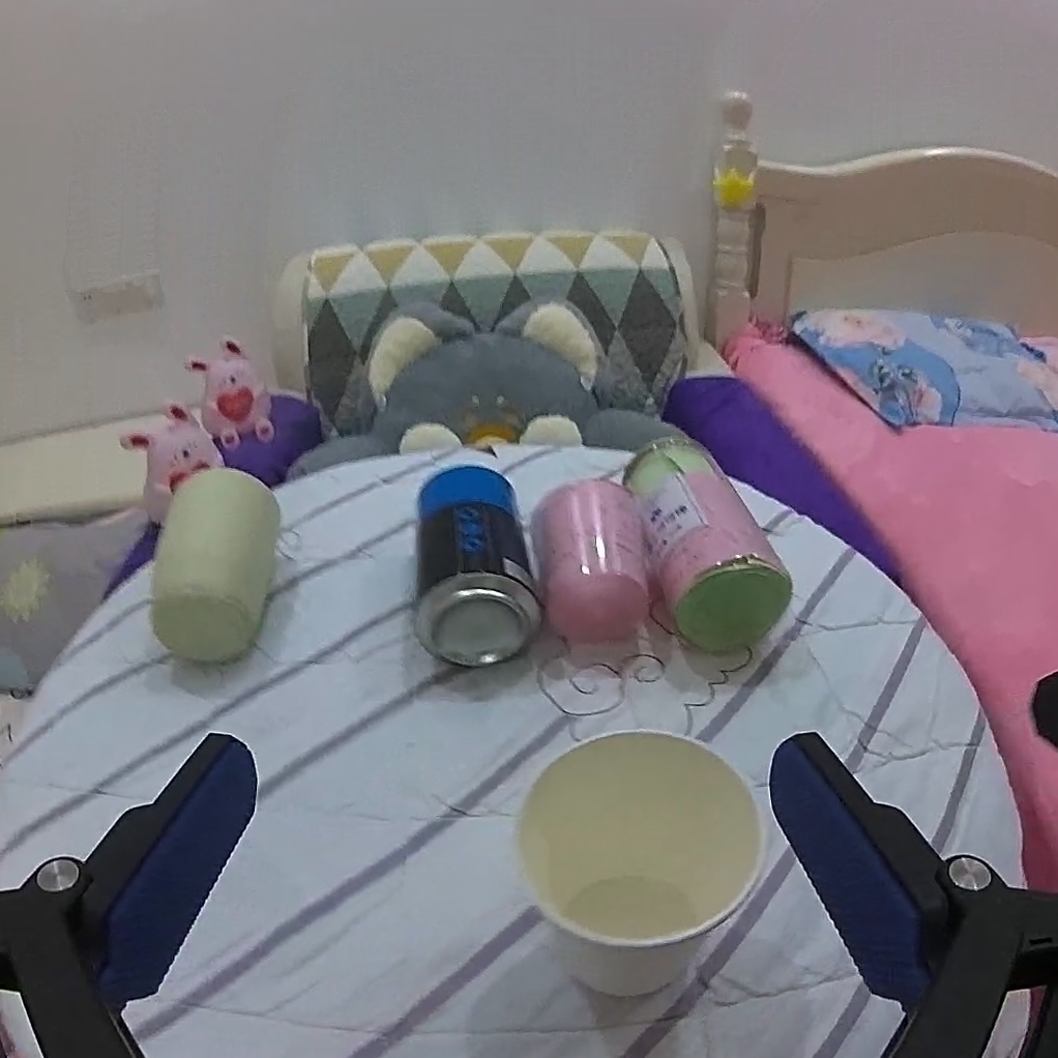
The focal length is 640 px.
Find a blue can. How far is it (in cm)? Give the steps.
Pixel: (479, 597)
Edge pixels: (417, 566), (530, 566)
Size in pixels = 530 - 417 = 113 px
Physical size: about 5.7 cm
Depth = focal length * physical size / size in pixels = 640 * 5.7 / 113 = 32.3 cm
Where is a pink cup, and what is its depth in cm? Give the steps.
Pixel: (588, 532)
Edge pixels: (582, 482), (602, 641)
Size in pixels = sqrt((602 - 582)^2 + (641 - 482)^2) = 160 px
Physical size: about 8.7 cm
Depth = focal length * physical size / size in pixels = 640 * 8.7 / 160 = 34.8 cm
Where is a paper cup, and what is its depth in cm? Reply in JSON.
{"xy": [640, 835], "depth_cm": 20.7}
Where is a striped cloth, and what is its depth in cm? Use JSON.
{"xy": [370, 1032], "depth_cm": 17.8}
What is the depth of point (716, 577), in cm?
29.9
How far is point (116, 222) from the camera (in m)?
1.026
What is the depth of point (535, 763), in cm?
28.1
